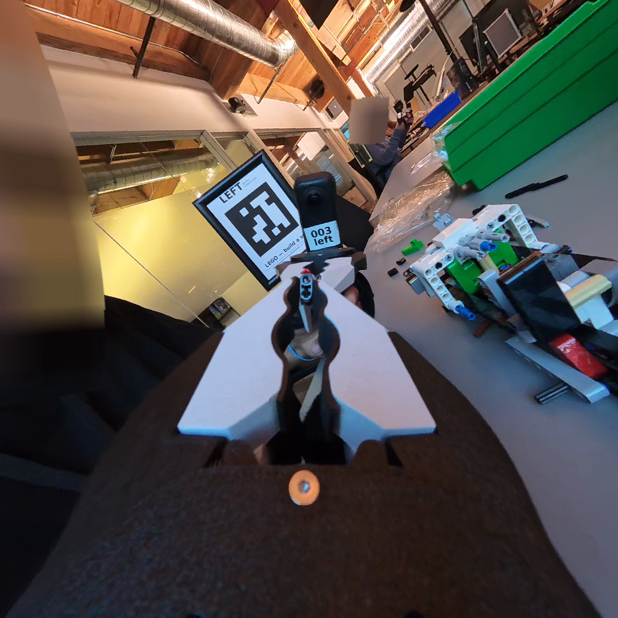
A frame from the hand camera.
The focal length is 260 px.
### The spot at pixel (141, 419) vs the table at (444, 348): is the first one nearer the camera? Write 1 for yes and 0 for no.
1

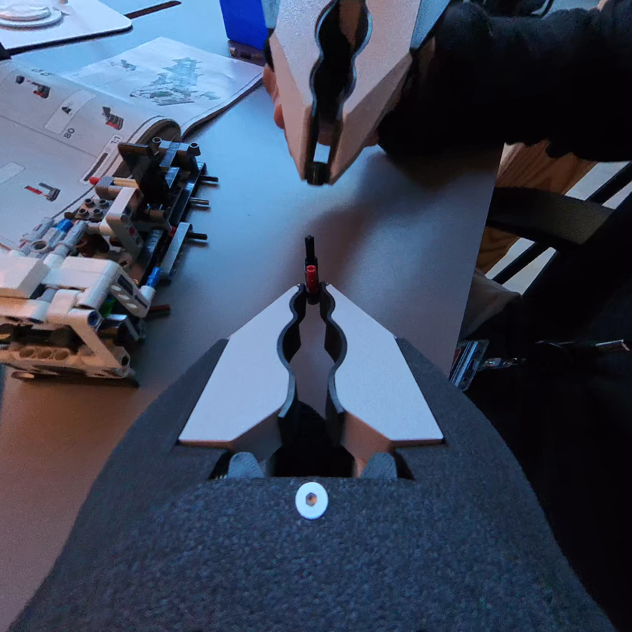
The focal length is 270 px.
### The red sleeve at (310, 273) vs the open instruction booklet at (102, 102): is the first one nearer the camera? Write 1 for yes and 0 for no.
1

